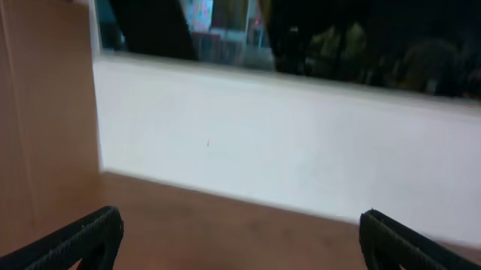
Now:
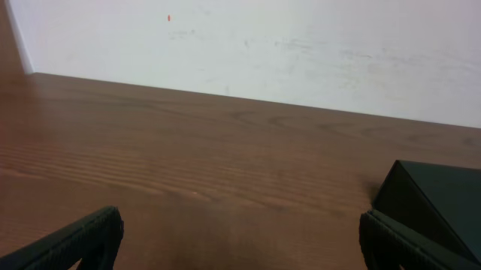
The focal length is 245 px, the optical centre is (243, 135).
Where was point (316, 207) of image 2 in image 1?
out of view
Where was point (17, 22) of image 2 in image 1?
[101, 138]
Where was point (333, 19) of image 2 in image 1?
[337, 155]
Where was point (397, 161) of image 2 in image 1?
out of view
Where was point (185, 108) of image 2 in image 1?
[216, 216]
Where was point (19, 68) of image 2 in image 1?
[96, 169]
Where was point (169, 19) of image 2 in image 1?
[208, 142]
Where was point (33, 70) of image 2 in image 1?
[104, 170]
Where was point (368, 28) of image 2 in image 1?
[366, 164]
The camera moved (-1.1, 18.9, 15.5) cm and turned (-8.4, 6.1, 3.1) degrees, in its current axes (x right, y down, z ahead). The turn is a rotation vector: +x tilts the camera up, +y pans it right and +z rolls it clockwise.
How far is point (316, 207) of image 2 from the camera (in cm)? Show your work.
Same point in image 1: out of view, so can't triangulate
Depth by eye ≈ 33.2 cm
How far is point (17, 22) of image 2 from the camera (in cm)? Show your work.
Same point in image 1: (101, 138)
Lens distortion: small
With the camera's turn undone = (101, 138) rotated by (8.4, -6.1, -3.1) degrees = (62, 110)
Parallax in y = 110 − 22 = 88 px
Pixels from centre = 110 − 135 = -25 px
Depth = (focal length × move down − pixels from centre × move ahead) ÷ parallax = (245 × 18.9 − (-25) × 15.5) ÷ 88 = (4630.5 − (-387.5)) ÷ 88 = 5018 ÷ 88 = 57.0 cm
